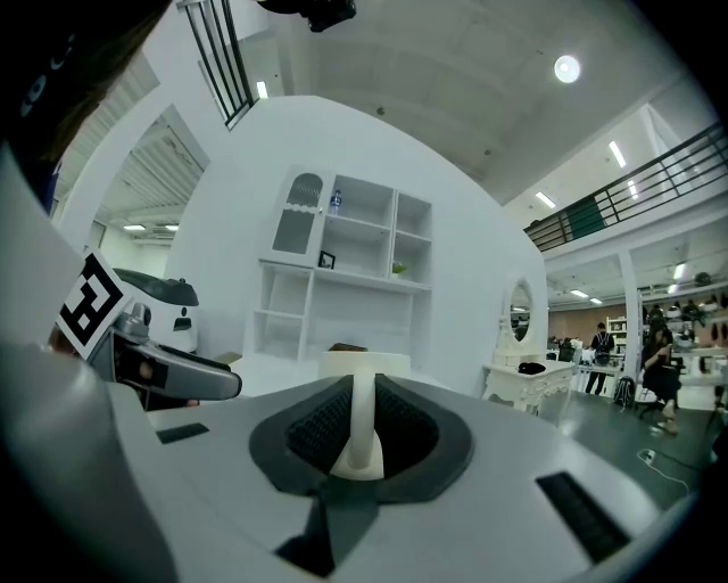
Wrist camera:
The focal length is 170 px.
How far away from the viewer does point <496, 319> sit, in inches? Close to 52.4 in.
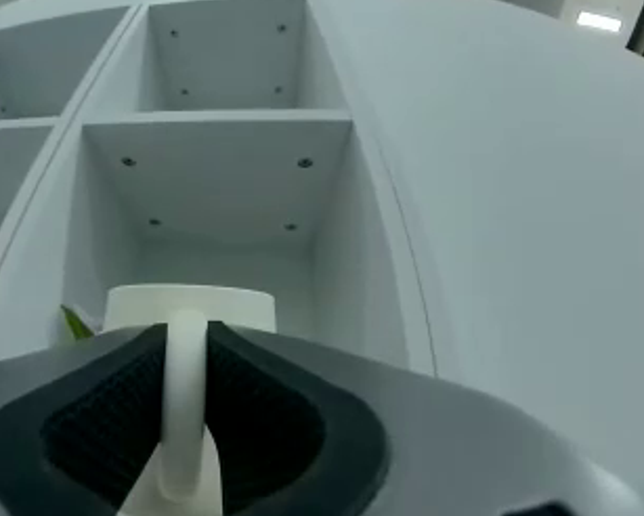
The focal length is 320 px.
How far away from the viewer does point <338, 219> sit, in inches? Close to 13.0 in.
